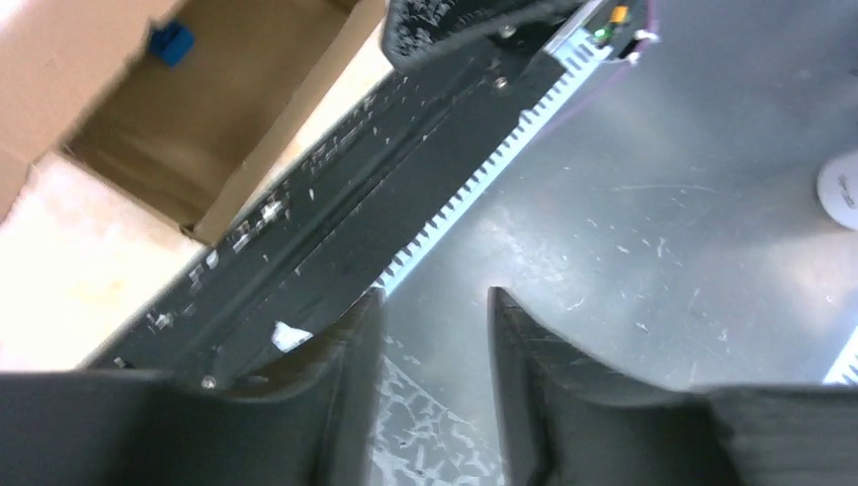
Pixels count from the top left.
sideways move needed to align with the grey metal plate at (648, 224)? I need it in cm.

19 centimetres to the right

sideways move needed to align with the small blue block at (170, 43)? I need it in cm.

22 centimetres to the left

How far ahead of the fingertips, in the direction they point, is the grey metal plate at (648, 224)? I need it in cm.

18 centimetres

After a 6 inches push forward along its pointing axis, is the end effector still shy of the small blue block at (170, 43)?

yes

